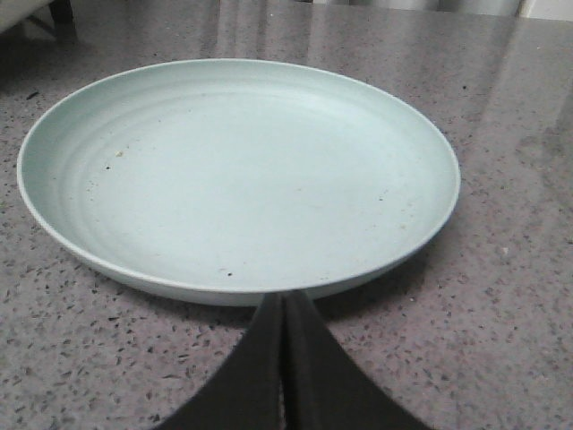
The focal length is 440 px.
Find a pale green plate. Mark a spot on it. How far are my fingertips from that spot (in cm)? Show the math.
Where the fingertips would meet: at (292, 324), depth ≈ 11.7 cm
Pale green plate: at (237, 169), depth ≈ 23.7 cm
Forward = object depth - fingertip depth = 23.7 - 11.7 = 12.0 cm
Right of the fingertips ≈ -2.9 cm
Down from the fingertips ≈ -5.1 cm
Total distance = sqrt(forward^2 + right^2 + down^2) = sqrt(12.0^2 + (-2.9)^2 + (-5.1)^2) = 13.4 cm
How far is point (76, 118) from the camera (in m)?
0.234
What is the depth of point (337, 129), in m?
0.275
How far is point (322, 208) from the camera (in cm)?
21.6
